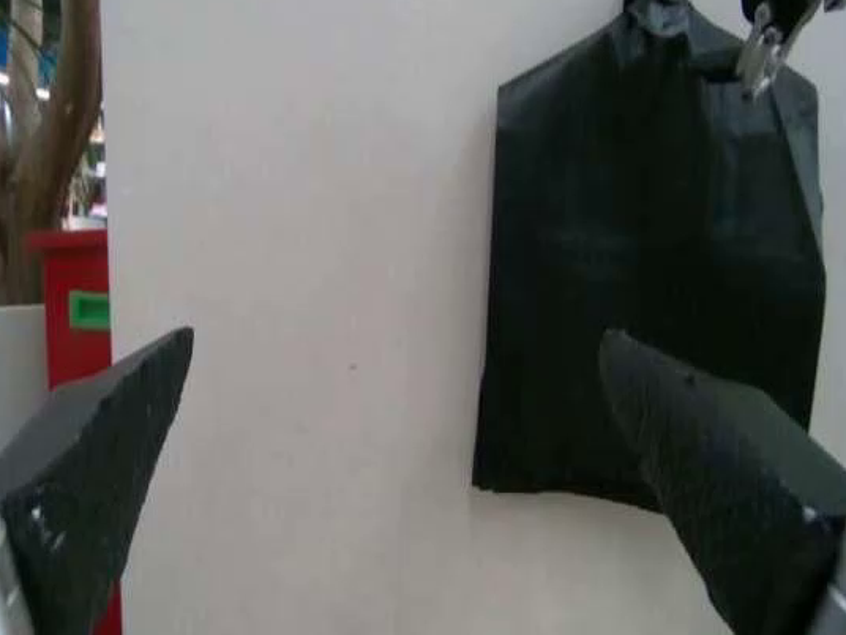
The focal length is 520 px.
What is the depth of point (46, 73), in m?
0.88
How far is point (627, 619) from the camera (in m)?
0.61
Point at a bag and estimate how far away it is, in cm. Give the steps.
Pixel: (660, 199)
Edges: (493, 226), (819, 247)
Size in the image = √((819 − 493)² + (247 − 226)²) = 327 px
True size ≈ 29.5 cm
Depth = focal length × true size / size in the image = 520 × 29.5 / 327 = 46.9 cm
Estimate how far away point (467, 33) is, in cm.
52.0
